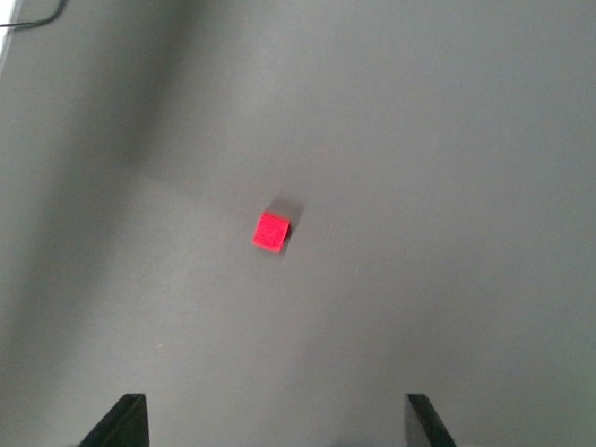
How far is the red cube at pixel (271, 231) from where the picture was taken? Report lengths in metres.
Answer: 0.556 metres
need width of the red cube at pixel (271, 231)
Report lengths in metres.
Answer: 0.037 metres
